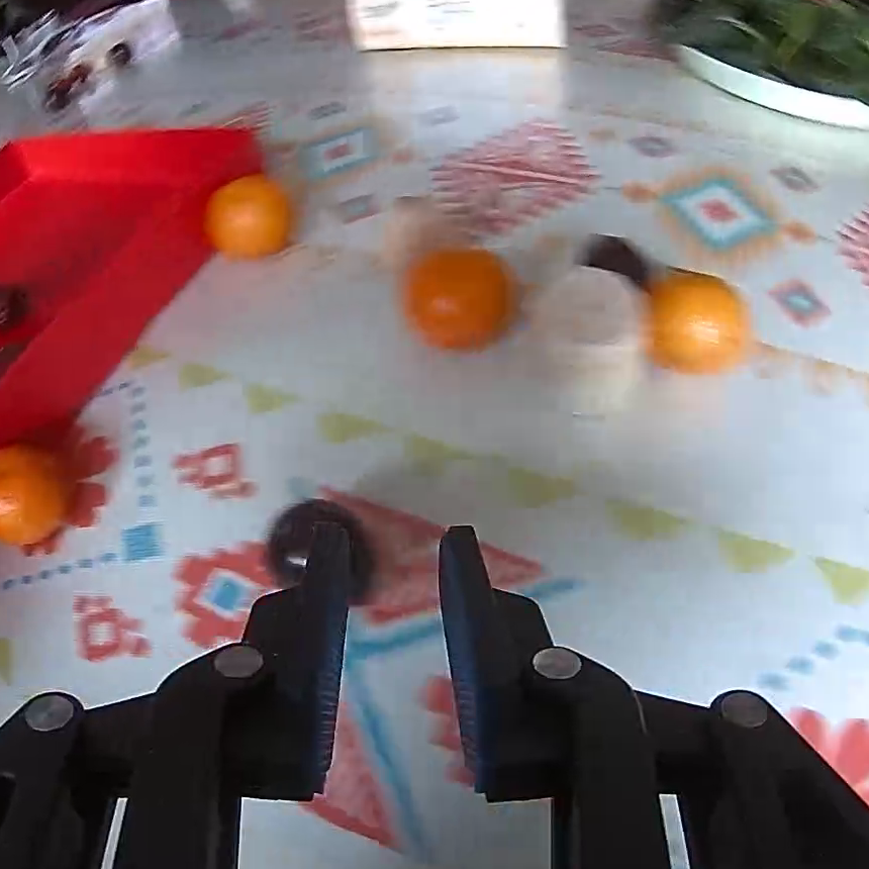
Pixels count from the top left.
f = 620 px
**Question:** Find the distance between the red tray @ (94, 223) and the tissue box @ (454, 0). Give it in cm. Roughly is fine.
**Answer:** Roughly 26 centimeters.

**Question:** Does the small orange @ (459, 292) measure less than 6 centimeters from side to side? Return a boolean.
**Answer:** True

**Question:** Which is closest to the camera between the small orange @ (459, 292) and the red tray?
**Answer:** The small orange.

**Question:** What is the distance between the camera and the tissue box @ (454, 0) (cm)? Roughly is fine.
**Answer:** Roughly 34 centimeters.

